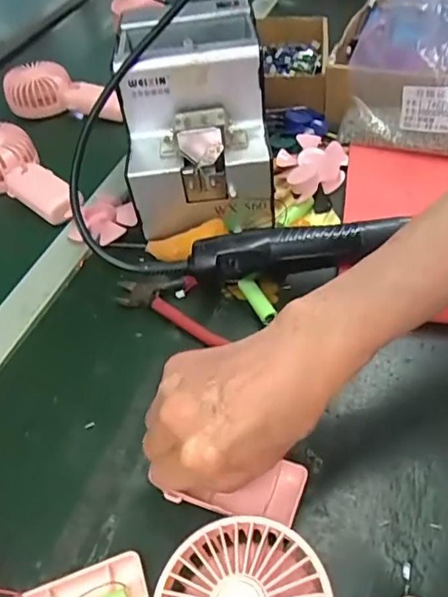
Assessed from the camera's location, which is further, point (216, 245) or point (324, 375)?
point (216, 245)

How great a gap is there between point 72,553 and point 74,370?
0.455ft

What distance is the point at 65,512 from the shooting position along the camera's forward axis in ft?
1.09

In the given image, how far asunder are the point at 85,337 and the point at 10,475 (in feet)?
0.40

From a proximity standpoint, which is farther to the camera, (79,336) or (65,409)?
(79,336)

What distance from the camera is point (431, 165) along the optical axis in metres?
0.50

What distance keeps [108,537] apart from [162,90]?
1.150ft

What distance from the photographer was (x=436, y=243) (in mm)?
292

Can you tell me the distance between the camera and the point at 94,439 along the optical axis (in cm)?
36.5

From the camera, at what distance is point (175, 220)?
1.565ft

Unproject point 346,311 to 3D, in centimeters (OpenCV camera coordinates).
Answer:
(6.8, 0.7, 28.3)

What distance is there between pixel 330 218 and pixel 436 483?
0.852 feet

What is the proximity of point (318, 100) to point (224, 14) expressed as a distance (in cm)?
16.9

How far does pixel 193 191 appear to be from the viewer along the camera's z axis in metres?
0.46

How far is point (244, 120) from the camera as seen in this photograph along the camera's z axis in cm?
46.5

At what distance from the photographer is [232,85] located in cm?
44.8

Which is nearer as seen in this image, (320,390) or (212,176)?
(320,390)

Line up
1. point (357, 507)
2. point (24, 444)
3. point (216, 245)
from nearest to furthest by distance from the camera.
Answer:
point (357, 507)
point (24, 444)
point (216, 245)

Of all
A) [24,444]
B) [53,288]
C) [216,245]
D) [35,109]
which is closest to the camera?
[24,444]

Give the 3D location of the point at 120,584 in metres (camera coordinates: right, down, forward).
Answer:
(-0.058, 0.161, 0.289)

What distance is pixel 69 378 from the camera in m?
0.40

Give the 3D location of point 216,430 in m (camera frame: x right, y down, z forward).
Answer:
(-0.004, 0.068, 0.264)

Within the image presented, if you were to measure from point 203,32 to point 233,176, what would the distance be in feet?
0.52
